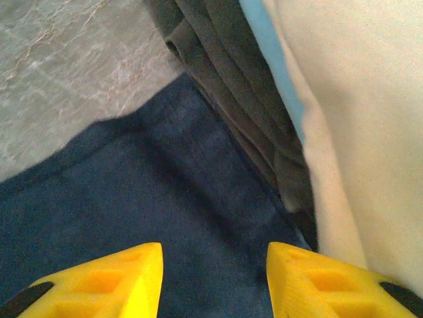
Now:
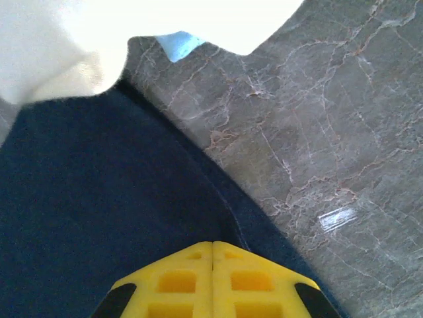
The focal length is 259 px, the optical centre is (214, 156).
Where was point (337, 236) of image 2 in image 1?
out of view
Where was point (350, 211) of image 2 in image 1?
out of view
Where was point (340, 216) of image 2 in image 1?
out of view
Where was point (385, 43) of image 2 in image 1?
out of view
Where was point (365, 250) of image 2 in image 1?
out of view
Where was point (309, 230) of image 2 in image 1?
out of view
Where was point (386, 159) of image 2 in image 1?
out of view
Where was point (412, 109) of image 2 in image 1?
out of view
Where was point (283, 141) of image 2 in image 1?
out of view
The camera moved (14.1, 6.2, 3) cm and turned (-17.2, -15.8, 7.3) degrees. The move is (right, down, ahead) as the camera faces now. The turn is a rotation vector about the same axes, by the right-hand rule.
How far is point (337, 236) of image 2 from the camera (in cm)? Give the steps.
Same point in image 1: out of view, so can't triangulate
Estimated depth ≈ 13.1 cm
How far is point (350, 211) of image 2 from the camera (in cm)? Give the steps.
Same point in image 1: out of view, so can't triangulate
Estimated depth ≈ 12.6 cm
